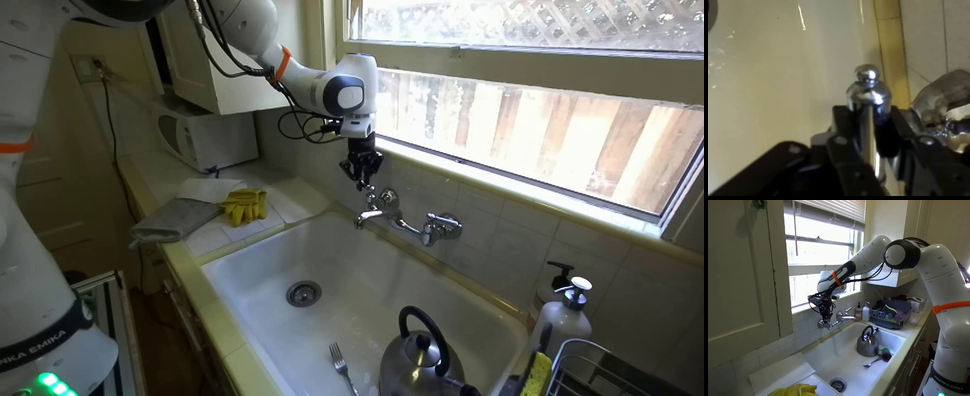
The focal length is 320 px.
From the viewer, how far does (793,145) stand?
119mm

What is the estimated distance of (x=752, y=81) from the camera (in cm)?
54.8

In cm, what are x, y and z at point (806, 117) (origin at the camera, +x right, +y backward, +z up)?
(-5.9, -59.2, -3.6)

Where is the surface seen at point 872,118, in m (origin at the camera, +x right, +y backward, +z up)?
(0.015, -0.156, -0.009)

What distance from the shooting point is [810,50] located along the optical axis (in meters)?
0.548

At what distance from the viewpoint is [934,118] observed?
0.228 meters

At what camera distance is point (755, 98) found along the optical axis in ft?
1.837

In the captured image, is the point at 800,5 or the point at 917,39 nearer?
the point at 917,39

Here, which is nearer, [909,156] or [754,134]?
[909,156]

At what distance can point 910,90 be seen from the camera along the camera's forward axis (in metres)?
0.384

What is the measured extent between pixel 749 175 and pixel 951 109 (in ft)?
0.526

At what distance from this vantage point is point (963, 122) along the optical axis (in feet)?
0.725

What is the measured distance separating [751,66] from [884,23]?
0.255 m

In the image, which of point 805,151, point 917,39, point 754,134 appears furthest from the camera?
point 754,134

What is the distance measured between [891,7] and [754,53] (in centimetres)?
25.6

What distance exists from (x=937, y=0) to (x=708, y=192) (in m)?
0.541

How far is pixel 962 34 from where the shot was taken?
9.18 inches

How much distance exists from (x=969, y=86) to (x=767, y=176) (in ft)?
0.537

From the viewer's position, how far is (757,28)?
517mm

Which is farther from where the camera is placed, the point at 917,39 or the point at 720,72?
the point at 720,72

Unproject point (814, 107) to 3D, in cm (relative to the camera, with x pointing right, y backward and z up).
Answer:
(-4.4, -58.7, -1.7)

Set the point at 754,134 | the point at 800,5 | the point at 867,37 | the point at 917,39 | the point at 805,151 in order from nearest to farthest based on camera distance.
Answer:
the point at 805,151 < the point at 917,39 < the point at 867,37 < the point at 800,5 < the point at 754,134

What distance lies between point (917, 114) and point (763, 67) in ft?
1.201
